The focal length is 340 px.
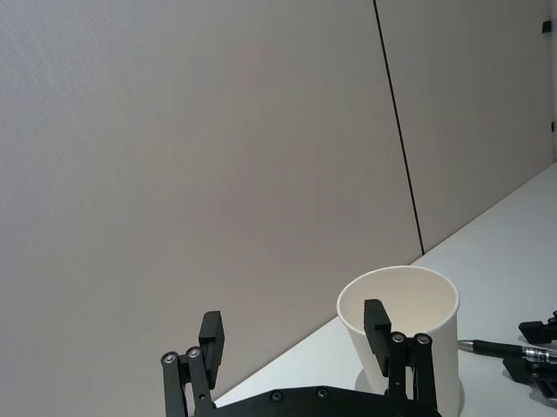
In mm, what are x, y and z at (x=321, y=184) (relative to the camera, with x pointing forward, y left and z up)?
(406, -49, 22)

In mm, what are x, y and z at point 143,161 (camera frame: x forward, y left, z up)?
(304, 122, 38)

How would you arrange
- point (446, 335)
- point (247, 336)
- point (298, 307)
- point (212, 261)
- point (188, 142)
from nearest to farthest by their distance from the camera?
point (446, 335) → point (188, 142) → point (212, 261) → point (247, 336) → point (298, 307)

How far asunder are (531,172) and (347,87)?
1.525ft

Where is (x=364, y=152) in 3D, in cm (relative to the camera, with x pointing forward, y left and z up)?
(43.4, -10.6, 6.4)

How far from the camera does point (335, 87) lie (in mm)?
400

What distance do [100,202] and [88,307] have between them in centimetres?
9.3

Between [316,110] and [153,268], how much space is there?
9.51 inches

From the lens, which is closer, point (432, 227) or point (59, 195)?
point (59, 195)

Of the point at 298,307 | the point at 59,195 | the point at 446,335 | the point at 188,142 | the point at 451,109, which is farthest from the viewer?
the point at 451,109

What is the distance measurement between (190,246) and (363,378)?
0.216 m

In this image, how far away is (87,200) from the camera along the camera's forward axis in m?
0.285

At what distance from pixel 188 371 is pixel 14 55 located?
0.846 ft

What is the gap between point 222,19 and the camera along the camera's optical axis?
1.064ft

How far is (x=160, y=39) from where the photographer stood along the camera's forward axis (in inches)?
11.77

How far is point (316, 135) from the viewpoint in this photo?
0.395 meters

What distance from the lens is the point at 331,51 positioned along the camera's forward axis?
390 mm

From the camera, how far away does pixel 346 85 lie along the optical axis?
0.408 meters

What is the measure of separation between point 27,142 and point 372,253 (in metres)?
0.395

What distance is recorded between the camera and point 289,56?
14.39 inches

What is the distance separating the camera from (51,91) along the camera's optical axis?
26.3 cm

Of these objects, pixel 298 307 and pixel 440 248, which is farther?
pixel 440 248

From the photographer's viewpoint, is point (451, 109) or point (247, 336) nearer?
point (247, 336)
